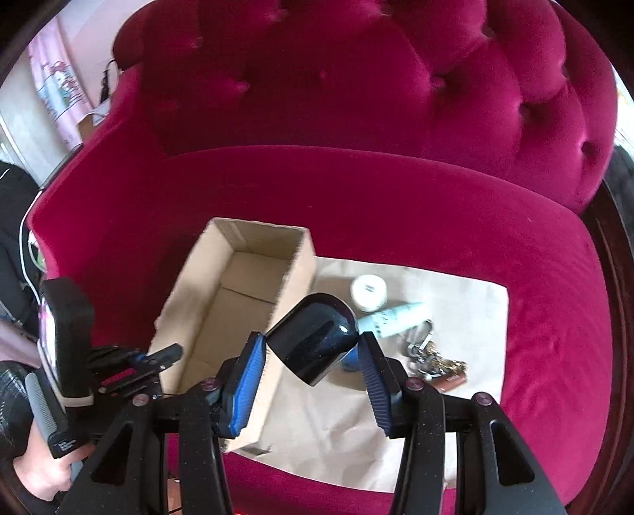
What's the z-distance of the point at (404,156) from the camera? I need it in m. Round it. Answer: 0.37 m.
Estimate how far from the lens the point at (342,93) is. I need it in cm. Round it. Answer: 33 cm.
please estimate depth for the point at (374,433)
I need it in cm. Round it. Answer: 19 cm.
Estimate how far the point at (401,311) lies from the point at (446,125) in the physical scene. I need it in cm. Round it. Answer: 33 cm.
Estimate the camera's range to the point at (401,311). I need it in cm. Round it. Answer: 23 cm.
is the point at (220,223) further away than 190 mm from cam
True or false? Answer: True.
